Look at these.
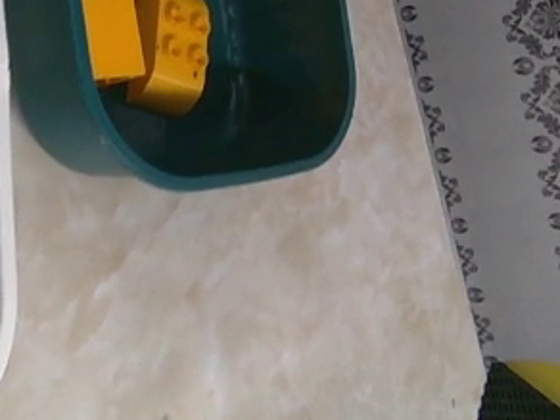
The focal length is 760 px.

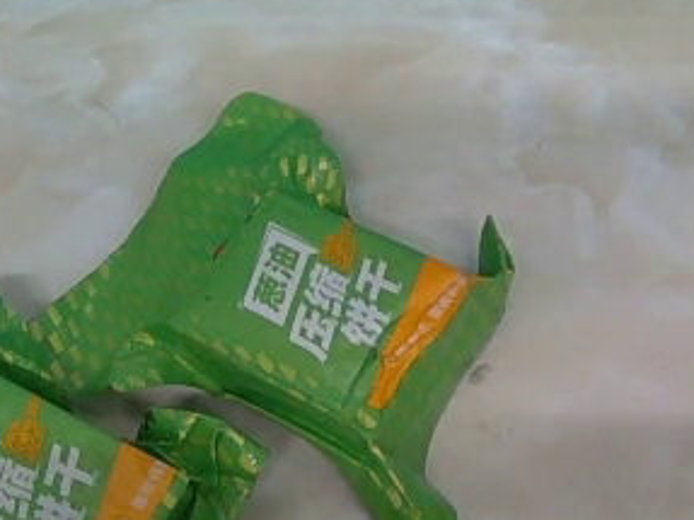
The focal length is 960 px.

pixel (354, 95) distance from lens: 21.6 centimeters
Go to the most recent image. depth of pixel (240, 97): 20.5 centimeters
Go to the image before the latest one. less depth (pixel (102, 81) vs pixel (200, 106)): pixel (102, 81)
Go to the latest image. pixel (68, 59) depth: 23.8 centimeters
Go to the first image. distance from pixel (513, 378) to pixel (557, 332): 57.6 centimeters
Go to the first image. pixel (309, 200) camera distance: 44.5 centimeters
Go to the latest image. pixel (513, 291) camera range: 17.7 centimeters
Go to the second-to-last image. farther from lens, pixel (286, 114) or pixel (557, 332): pixel (557, 332)
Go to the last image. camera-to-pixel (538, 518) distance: 15.0 centimeters
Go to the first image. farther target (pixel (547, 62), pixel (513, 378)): pixel (547, 62)
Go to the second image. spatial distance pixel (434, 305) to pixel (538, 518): 3.8 centimeters
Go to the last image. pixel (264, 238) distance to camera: 16.9 centimeters
